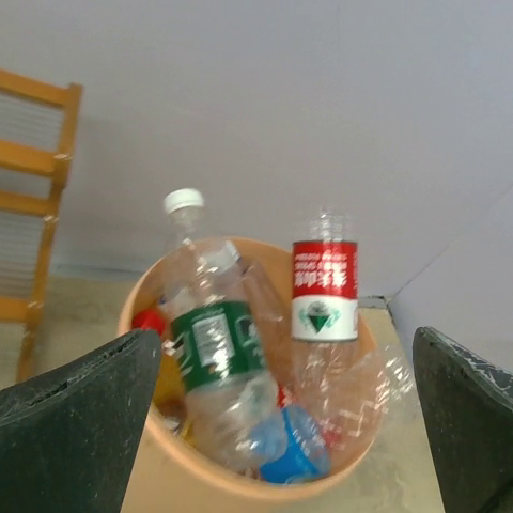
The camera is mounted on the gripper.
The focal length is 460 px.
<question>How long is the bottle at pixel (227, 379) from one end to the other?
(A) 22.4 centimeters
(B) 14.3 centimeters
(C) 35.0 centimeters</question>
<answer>(A)</answer>
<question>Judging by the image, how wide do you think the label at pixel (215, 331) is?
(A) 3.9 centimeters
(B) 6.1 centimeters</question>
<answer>(B)</answer>
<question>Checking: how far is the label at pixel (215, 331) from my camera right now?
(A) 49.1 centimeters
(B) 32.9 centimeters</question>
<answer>(B)</answer>
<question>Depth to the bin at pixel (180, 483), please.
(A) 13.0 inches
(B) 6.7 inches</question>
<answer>(A)</answer>
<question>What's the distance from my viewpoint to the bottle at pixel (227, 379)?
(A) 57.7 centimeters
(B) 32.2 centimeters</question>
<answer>(B)</answer>
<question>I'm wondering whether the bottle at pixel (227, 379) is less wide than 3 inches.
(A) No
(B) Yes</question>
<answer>(B)</answer>
